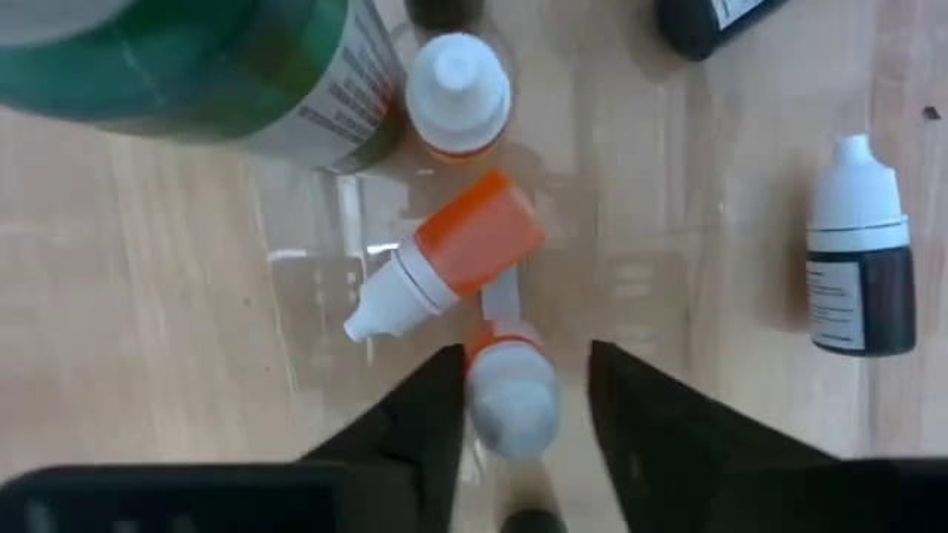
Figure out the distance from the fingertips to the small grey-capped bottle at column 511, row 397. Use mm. 27 mm
